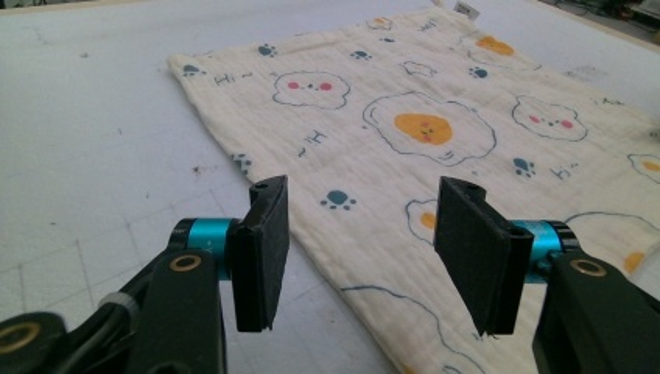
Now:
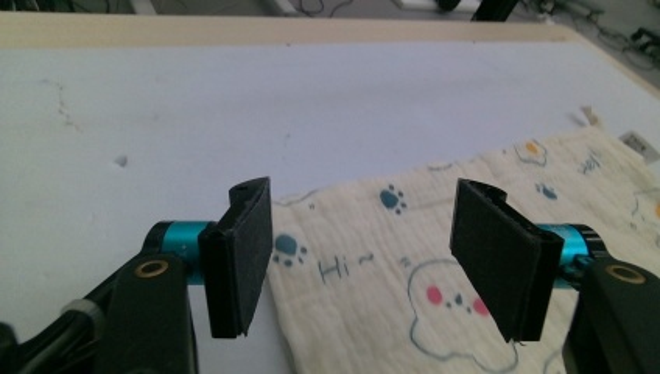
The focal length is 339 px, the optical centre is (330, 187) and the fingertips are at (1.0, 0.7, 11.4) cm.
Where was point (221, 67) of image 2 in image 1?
[147, 10]
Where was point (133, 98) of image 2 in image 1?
[87, 30]
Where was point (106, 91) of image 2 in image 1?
[68, 28]
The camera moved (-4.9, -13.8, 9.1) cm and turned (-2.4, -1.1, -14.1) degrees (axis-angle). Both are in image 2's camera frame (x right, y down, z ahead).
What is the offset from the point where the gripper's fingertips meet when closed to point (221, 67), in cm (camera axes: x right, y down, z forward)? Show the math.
In image 1: (147, 10)
Lens distortion: small
Without the rotation = (147, 10) rotated by (2.4, 1.1, 14.1) degrees = (202, -46)
Disparity in y = -46 - 67 = -113 px
Pixels from centre = -46 - 187 = -233 px
Depth = (focal length × move down - pixels from centre × move ahead) / disparity = (339 × (-13.8) - (-233) × 9.1) / (-113) = (-4678.2 - (-2120.3)) / (-113) = -2557.9 / (-113) = 22.6 cm
Right of the camera = (x - centre x) × depth / focal length = (221 - 330) × 22.6 / 339 = -7.3 cm
Down from the camera = (y - centre y) × depth / focal length = (67 - 187) × 22.6 / 339 = -8.0 cm
Offset = (right, down, depth) - fingertips = (-7.3, -8.0, 22.6) - (1.0, 0.7, 11.4) = (-8.3, -8.7, 11.2) cm
If I closed now, would that point be between the fingertips? no
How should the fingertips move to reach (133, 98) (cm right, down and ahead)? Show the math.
In image 1: (87, 30)
Lens distortion: small
Without the rotation = (87, 30) rotated by (2.4, 1.1, 14.1) degrees = (139, -40)
Disparity in y = -40 - 98 = -138 px
Pixels from centre = -40 - 187 = -227 px
Depth = (focal length × move down - pixels from centre × move ahead) / disparity = (339 × (-13.8) - (-227) × 9.1) / (-138) = (-4678.2 - (-2065.7)) / (-138) = -2612.5 / (-138) = 18.9 cm
Right of the camera = (x - centre x) × depth / focal length = (133 - 330) × 18.9 / 339 = -11.0 cm
Down from the camera = (y - centre y) × depth / focal length = (98 - 187) × 18.9 / 339 = -5.0 cm
Offset = (right, down, depth) - fingertips = (-11.0, -5.0, 18.9) - (1.0, 0.7, 11.4) = (-12.0, -5.7, 7.5) cm
If I closed now, would that point be between the fingertips? no
